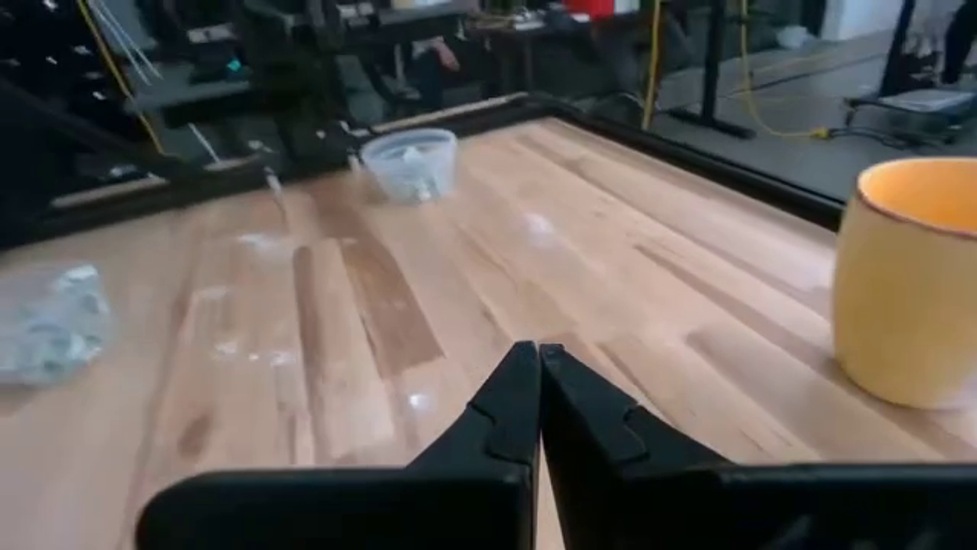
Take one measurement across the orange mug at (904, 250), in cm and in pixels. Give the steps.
Actual size ≈ 12.0 cm
Endpoints: (904, 159), (904, 405)
Apparent size = 405 - 159 = 246 px
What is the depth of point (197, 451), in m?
0.276
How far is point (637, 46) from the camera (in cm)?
315.1
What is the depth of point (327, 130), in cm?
66.0
